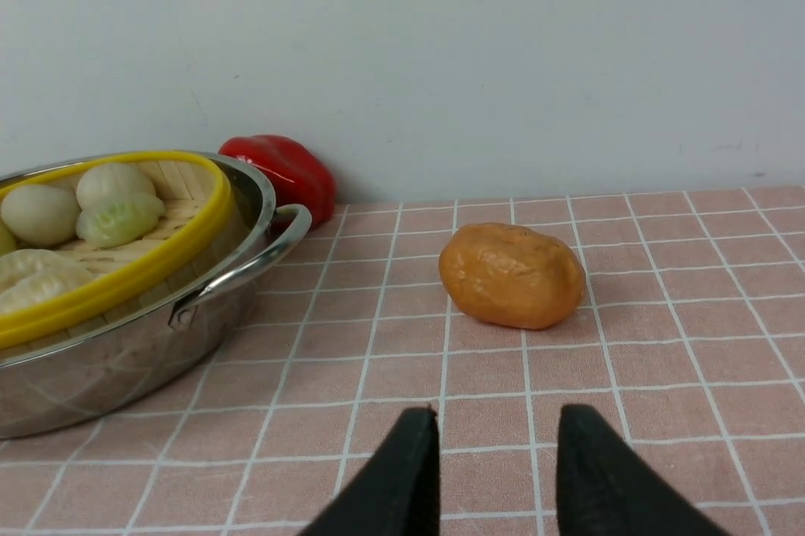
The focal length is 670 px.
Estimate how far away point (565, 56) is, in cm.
51.1
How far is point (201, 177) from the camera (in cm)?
48.0
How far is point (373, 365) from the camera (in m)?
0.40
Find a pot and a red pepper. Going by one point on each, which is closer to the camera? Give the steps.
Pot: pixel (62, 384), depth ≈ 34.4 cm
Red pepper: pixel (301, 179), depth ≈ 52.4 cm
Compare the depths: 34.4 < 52.4
Closer to the camera: pot
